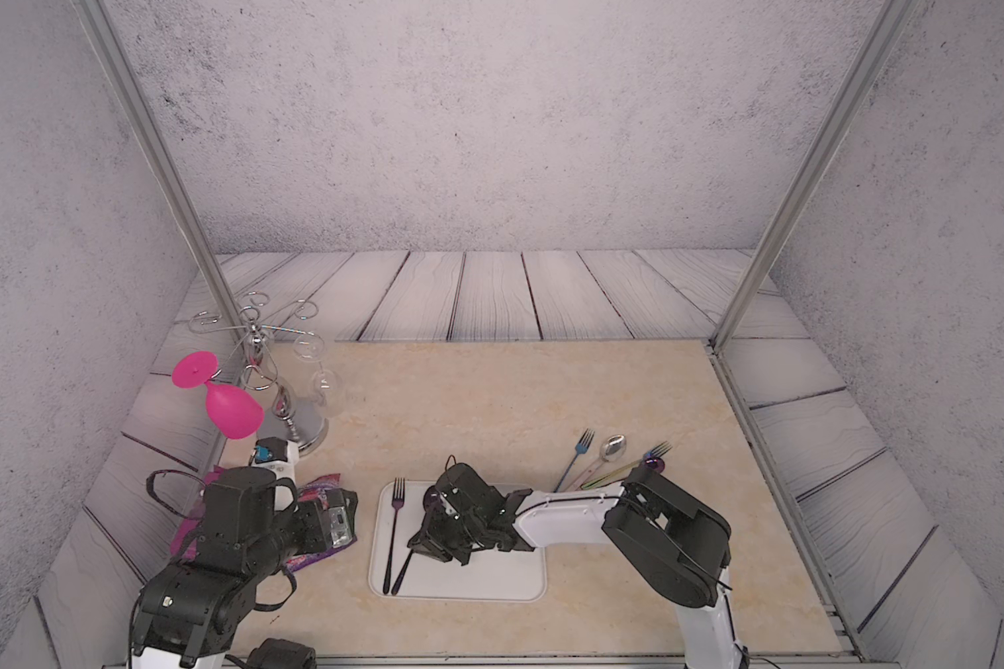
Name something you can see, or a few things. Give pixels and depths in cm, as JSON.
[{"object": "blue handled fork", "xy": [582, 445], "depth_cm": 104.7}, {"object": "purple metal spoon", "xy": [399, 578], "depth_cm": 86.5}, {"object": "white plastic tray", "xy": [486, 573], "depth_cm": 86.2}, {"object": "purple metal fork", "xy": [398, 486], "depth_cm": 97.4}, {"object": "pink handled silver spoon", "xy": [613, 448], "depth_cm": 101.7}, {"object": "purple Fox's candy bag", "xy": [312, 489], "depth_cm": 95.9}]
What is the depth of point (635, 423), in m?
1.09
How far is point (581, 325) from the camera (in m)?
1.24
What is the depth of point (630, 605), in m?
0.84
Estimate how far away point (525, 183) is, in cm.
96.8
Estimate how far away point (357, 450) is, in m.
1.05
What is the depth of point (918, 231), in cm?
73.1
